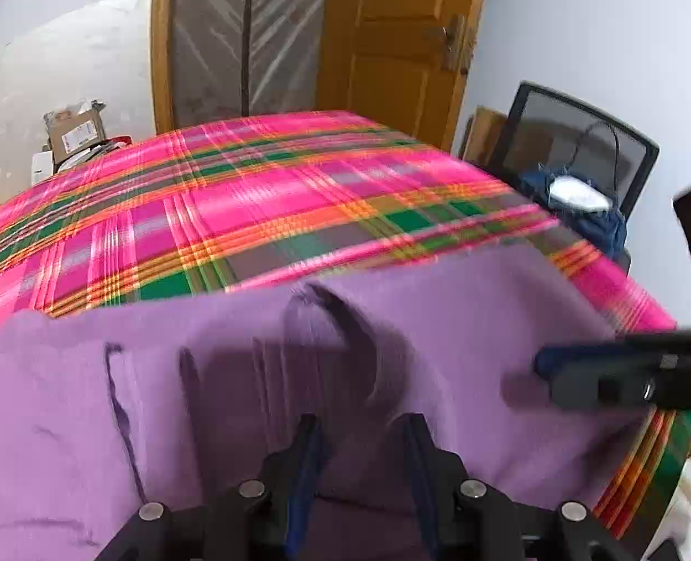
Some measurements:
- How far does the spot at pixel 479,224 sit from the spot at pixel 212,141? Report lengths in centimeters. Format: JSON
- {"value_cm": 39.9}
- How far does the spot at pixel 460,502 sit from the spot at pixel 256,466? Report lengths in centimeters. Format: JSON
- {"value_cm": 8.0}
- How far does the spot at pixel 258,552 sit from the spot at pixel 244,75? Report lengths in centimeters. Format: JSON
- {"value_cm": 184.0}
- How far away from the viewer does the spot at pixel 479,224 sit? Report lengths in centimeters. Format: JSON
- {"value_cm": 29.9}
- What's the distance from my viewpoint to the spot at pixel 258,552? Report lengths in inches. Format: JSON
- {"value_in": 2.1}
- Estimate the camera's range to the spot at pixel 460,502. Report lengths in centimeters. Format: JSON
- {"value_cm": 6.3}
